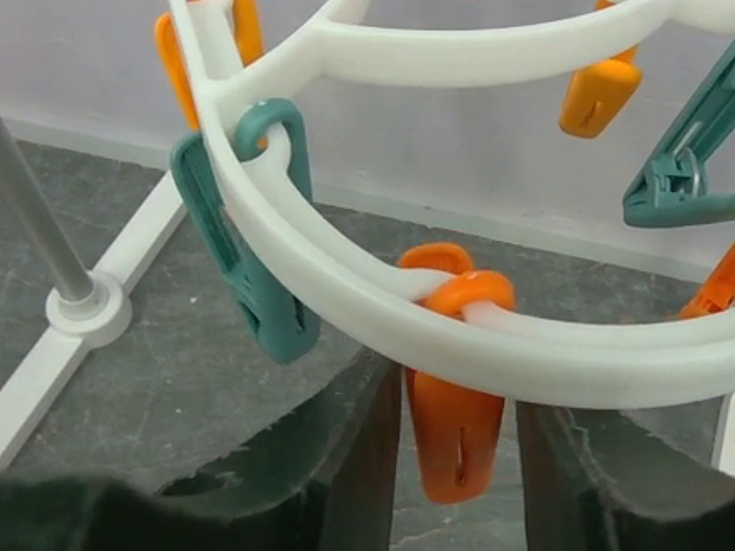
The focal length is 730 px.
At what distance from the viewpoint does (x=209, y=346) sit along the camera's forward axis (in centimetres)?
60.8

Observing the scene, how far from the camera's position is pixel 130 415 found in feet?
1.896

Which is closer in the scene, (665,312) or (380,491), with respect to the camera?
(380,491)

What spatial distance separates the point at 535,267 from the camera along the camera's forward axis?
65.3 centimetres

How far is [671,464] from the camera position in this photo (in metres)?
0.077

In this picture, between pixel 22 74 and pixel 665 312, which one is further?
pixel 22 74

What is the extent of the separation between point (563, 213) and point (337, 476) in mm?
609

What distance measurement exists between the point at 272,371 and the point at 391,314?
19.72 inches

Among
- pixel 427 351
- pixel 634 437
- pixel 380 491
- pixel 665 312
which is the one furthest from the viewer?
pixel 665 312

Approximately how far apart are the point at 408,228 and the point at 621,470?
60.3 centimetres

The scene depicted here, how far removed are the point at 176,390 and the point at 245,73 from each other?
1.607ft

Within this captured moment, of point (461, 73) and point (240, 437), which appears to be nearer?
point (461, 73)

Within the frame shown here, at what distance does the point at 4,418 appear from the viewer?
1.826 feet

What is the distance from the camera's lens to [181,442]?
0.566m

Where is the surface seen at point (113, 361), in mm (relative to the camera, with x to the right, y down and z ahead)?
(-195, 67, 601)

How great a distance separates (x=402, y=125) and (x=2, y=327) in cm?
35.8

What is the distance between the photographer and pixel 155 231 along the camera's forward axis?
2.108 feet

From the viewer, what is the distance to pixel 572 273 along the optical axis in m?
0.649

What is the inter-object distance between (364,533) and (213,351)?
511mm

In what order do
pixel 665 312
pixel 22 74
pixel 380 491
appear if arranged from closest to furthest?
pixel 380 491
pixel 665 312
pixel 22 74

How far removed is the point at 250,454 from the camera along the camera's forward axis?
0.088m

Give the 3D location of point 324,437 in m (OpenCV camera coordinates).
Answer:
(-0.005, 0.020, 0.091)

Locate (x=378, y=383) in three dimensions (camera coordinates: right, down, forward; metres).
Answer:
(0.002, 0.017, 0.117)
